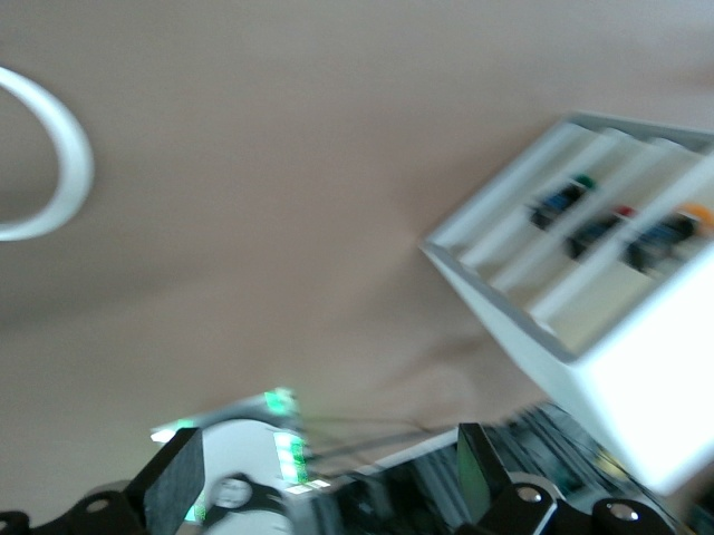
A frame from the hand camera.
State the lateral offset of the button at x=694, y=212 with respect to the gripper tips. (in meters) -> 0.33 meters right to line up with the button at x=694, y=212.
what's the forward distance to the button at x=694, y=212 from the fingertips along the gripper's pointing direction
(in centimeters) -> 26 centimeters from the fingertips.
